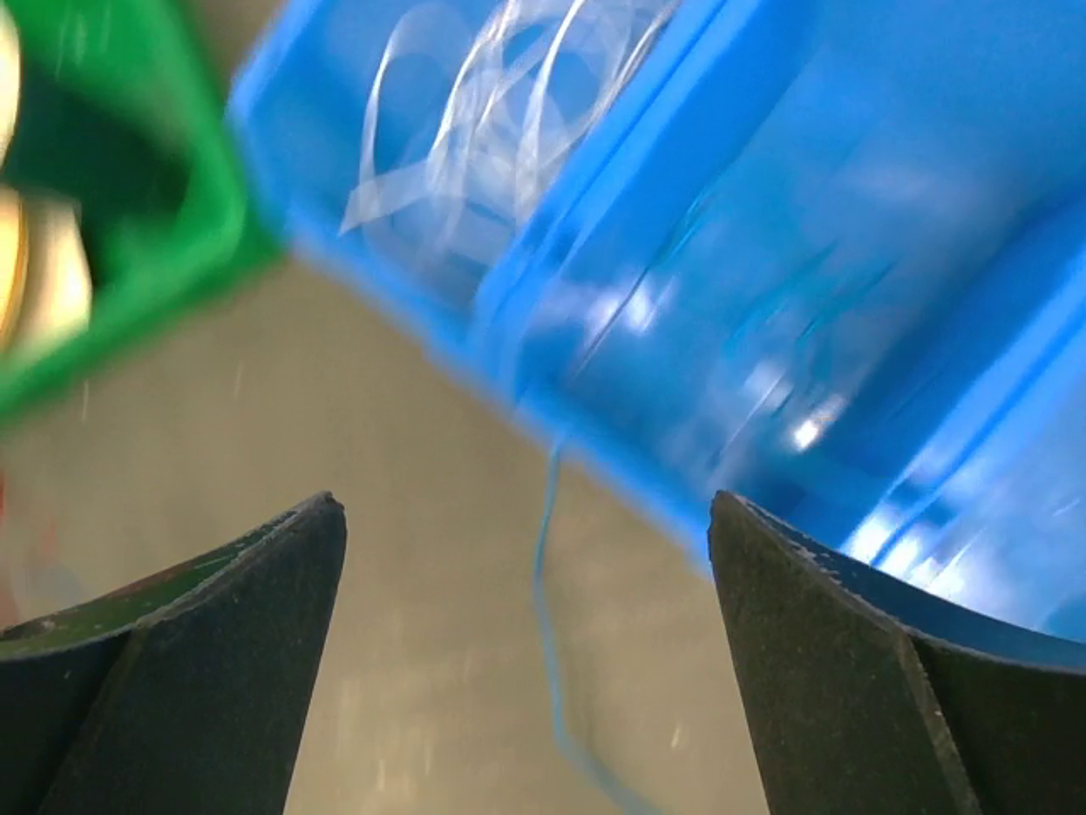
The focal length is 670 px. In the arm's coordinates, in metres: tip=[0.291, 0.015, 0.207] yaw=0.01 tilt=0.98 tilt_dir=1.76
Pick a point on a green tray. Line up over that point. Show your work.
Green tray: pixel (133, 51)
Going straight down, the gripper lands at: (612, 487)
Error right in the picture: about -0.308 m
Error up in the picture: about 0.269 m
Picture right, in the arm's axes = (cos(yaw), sin(yaw)) = (cos(0.01), sin(0.01)) = (1.000, 0.010)
Picture up, in the arm's axes = (-sin(yaw), cos(yaw)) = (-0.010, 1.000)
Move = error right * picture right + error up * picture up = -0.308 * (1.000, 0.010) + 0.269 * (-0.010, 1.000) = (-0.311, 0.266) m
Target = tip + move = (0.291, 0.015) + (-0.311, 0.266) = (-0.020, 0.281) m
Length of the move = sqrt((-0.311)^2 + 0.266^2) = 0.409 m
Already lined up (within 0.02 m)? 0.409 >= 0.02, so no
